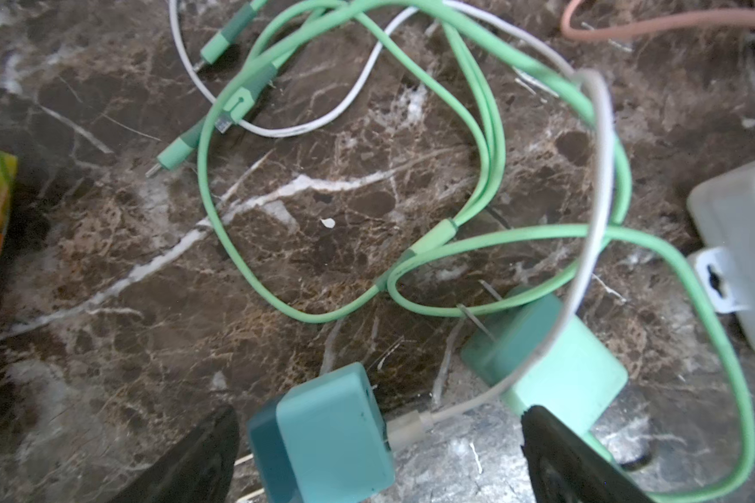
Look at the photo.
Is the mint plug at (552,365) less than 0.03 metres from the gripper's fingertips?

no

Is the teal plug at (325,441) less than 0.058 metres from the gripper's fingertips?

yes

